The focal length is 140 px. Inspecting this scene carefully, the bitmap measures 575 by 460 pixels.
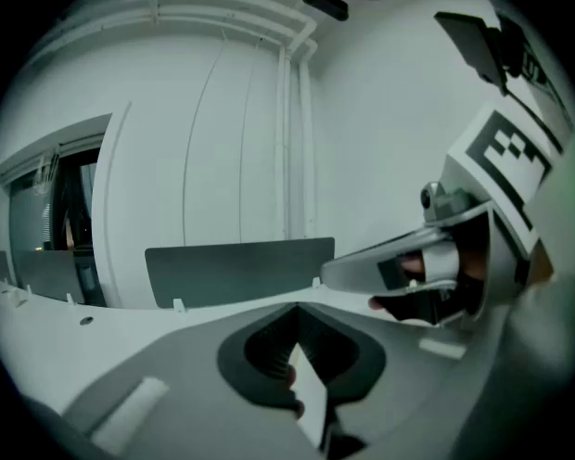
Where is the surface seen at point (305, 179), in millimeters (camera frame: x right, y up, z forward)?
(113, 319, 847)

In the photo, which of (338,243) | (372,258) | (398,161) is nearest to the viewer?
(372,258)

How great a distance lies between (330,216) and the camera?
0.826 m

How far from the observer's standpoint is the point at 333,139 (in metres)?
0.790

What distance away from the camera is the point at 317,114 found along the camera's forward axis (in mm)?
873

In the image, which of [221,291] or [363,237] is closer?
[221,291]

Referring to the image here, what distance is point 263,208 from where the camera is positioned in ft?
2.608

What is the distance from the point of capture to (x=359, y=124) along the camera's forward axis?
2.130ft

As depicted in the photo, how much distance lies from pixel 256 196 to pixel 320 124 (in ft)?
2.332

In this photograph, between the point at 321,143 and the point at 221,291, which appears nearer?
the point at 221,291

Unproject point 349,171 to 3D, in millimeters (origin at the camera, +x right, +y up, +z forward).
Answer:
(349, 336, 723)

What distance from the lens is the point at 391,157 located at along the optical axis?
53.7 centimetres

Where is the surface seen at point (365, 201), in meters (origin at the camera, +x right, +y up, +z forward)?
(0.401, 0.147, 0.654)

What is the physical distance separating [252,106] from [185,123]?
0.431m

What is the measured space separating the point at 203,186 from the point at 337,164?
2.516 feet

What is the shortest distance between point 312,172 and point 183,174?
739 millimetres

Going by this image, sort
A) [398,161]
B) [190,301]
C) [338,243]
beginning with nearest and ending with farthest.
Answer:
[190,301]
[398,161]
[338,243]

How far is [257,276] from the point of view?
52.6 cm

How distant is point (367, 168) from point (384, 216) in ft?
0.880

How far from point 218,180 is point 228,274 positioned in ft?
1.612

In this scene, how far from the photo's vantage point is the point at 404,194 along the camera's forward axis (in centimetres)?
50.4

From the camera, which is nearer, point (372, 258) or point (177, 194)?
point (372, 258)

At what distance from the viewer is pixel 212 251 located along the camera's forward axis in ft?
1.503
